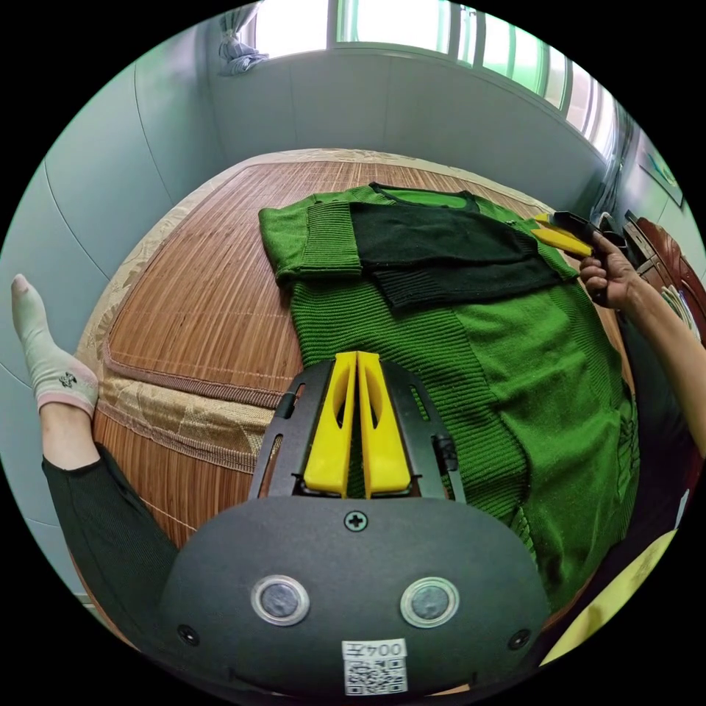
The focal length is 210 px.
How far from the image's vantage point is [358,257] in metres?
0.224

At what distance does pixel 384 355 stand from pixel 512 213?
21.22 inches

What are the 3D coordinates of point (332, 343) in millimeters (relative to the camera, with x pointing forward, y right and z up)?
(182, -21, 14)

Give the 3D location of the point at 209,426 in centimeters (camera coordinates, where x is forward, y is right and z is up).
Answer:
(15.1, -13.0, -6.1)

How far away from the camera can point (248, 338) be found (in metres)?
0.190

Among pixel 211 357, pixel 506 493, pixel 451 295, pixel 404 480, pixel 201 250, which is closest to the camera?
pixel 404 480

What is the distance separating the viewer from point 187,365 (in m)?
0.173

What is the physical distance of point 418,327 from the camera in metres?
0.198

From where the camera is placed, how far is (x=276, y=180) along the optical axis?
369mm

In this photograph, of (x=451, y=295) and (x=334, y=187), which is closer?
(x=451, y=295)

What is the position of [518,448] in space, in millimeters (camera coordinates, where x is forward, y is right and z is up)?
(136, 141, -78)

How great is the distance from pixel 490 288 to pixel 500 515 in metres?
0.247

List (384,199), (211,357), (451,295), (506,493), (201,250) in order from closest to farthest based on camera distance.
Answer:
(506,493) → (211,357) → (451,295) → (201,250) → (384,199)

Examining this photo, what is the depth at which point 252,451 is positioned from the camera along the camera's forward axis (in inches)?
5.82

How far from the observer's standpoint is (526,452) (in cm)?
13.0

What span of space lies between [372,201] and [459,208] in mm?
184

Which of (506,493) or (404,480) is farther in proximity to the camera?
(506,493)

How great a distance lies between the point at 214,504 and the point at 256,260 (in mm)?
279

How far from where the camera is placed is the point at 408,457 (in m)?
0.068

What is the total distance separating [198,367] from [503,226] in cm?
51.7

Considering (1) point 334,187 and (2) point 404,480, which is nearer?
(2) point 404,480

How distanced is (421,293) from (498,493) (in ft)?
0.665

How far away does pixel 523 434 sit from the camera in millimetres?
144
